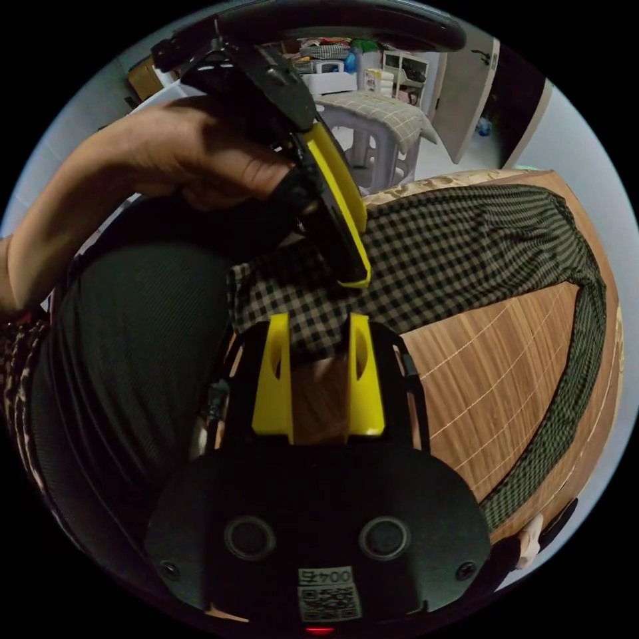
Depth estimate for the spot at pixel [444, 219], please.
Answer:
16.9 centimetres
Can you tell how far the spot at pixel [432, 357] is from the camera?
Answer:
16.1 centimetres
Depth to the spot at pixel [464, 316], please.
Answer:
16.1 centimetres
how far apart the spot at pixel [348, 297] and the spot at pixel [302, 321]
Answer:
4.8 centimetres
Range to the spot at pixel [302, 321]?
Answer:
17.3 centimetres
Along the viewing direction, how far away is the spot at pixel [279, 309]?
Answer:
17.7 centimetres
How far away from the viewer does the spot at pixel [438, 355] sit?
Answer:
16.1 centimetres
